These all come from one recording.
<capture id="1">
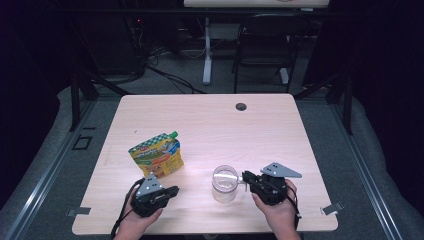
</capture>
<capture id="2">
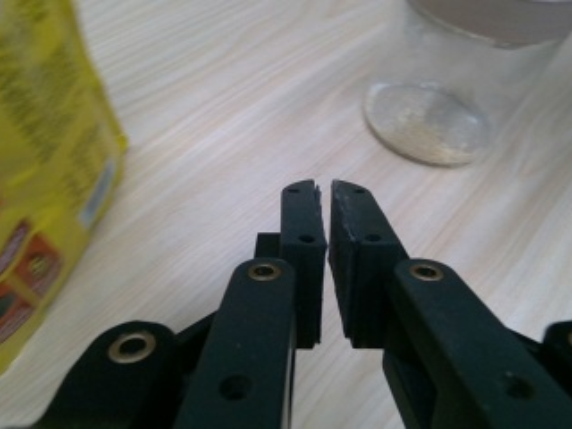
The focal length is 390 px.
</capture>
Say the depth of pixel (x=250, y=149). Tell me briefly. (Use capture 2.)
It's 213 mm away.
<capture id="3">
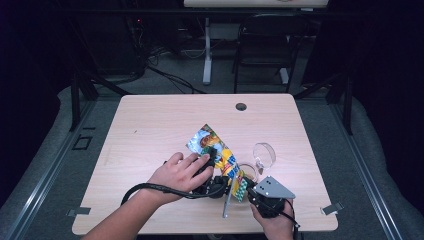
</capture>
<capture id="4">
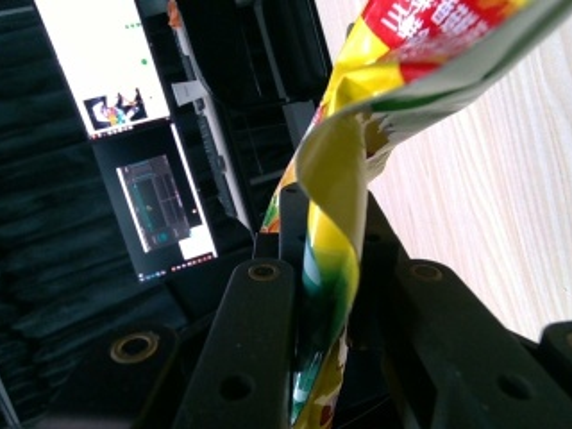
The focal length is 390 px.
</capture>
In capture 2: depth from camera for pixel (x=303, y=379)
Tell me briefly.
That's 148 mm.
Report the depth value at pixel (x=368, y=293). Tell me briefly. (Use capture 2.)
That's 79 mm.
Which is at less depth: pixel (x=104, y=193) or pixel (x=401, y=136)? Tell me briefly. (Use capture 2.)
Pixel (x=104, y=193) is nearer the lens.
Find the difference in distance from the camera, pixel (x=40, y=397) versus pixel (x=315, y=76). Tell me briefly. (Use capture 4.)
Estimated 873 mm.
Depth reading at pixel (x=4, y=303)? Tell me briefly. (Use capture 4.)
That's 2024 mm.
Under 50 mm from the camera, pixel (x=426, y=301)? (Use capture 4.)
No.
